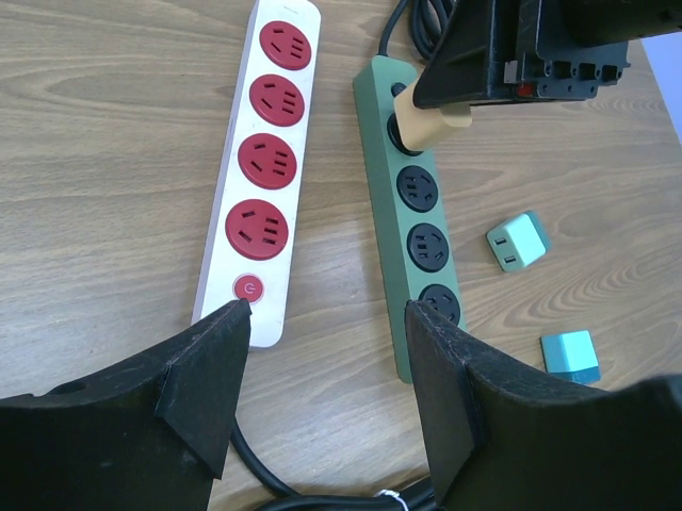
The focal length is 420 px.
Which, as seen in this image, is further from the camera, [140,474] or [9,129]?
[9,129]

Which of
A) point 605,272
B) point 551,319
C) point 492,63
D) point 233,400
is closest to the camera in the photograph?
point 233,400

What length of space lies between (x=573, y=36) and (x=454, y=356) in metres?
0.171

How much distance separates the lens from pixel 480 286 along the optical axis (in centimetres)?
35.4

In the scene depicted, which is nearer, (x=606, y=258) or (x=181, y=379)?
(x=181, y=379)

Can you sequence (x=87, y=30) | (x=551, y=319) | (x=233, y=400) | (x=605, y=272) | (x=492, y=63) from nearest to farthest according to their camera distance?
(x=233, y=400) → (x=492, y=63) → (x=87, y=30) → (x=551, y=319) → (x=605, y=272)

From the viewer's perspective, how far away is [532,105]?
0.458m

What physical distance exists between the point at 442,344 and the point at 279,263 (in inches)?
6.17

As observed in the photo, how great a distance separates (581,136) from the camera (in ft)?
1.613

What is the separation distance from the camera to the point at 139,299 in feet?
0.750

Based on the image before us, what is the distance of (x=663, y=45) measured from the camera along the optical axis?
25.52 inches

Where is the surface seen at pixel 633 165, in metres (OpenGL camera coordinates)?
(0.377, 0.125, -0.537)

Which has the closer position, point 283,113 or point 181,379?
point 181,379

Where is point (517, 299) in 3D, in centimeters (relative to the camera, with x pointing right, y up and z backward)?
(15.5, -3.4, -37.3)

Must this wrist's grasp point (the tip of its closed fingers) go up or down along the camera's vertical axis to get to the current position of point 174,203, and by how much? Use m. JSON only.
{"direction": "up", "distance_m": 0.051}

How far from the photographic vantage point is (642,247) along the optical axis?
19.55 inches

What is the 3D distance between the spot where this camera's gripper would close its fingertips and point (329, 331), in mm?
133

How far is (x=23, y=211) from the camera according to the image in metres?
0.213

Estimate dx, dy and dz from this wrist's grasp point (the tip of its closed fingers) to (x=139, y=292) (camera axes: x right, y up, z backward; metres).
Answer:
(-0.108, -0.001, -0.080)

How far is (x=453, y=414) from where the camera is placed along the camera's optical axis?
0.271 ft

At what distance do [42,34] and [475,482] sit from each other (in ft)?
1.005

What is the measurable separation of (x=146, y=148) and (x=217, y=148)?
1.70 inches

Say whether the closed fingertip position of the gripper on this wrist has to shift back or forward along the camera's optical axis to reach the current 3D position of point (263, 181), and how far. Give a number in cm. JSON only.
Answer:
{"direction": "forward", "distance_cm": 9.8}

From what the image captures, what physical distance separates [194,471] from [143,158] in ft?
0.684

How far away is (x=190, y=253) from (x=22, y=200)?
0.087 meters

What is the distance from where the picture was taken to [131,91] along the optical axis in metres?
0.253

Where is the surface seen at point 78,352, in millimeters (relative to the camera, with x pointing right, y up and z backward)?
(-135, -46, -209)
